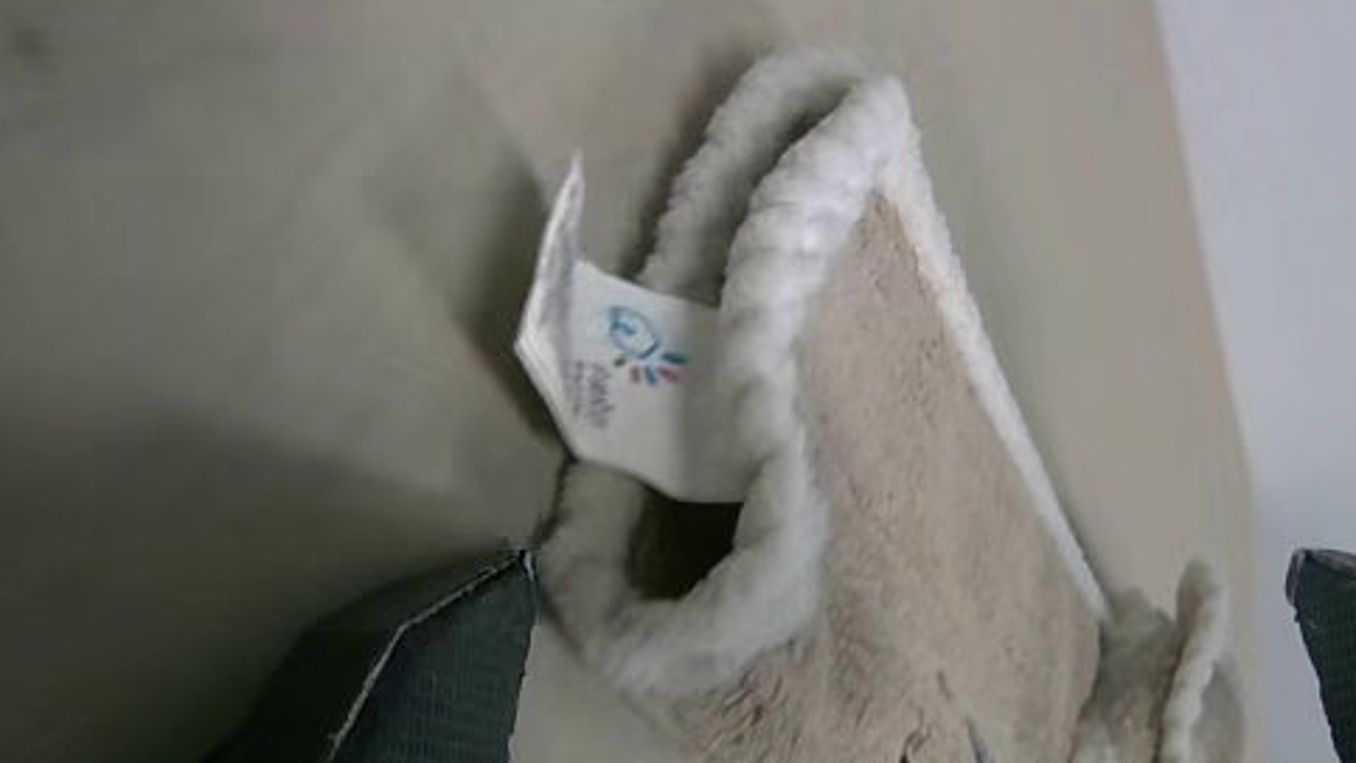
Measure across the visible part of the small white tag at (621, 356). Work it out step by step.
Real size ≈ 2.8 cm
Opposite edges: (537, 262), (739, 488)
Size in pixels = sqrt((739 - 537)^2 + (488 - 262)^2) = 303 px
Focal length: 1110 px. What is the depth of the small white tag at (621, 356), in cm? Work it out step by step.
Depth = focal length * real size / size in pixels = 1110 * 2.8 / 303 = 10.3 cm
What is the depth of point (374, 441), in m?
0.087
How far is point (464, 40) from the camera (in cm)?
9.8
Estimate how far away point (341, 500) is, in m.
0.084
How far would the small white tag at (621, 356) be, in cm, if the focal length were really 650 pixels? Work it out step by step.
Depth = focal length * real size / size in pixels = 650 * 2.8 / 303 = 6.0 cm
